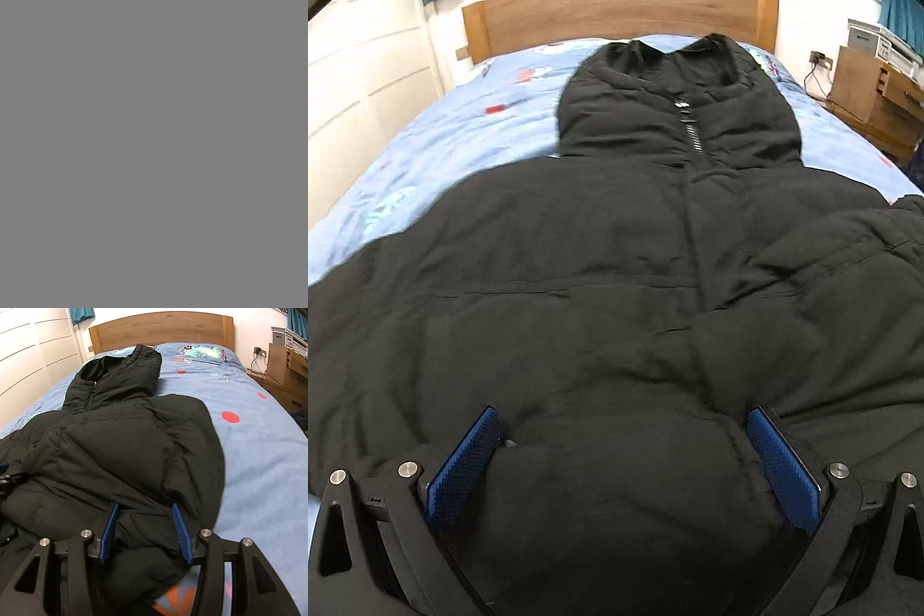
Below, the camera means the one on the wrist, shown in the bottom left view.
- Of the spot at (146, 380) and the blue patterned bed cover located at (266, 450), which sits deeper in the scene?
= spot at (146, 380)
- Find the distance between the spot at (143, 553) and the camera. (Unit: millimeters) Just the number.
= 92
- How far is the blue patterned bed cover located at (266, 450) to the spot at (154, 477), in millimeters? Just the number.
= 230
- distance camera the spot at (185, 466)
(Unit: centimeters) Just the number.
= 12.1
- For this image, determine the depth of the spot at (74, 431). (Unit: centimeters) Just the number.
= 13.9
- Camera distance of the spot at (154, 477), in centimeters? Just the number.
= 11.4
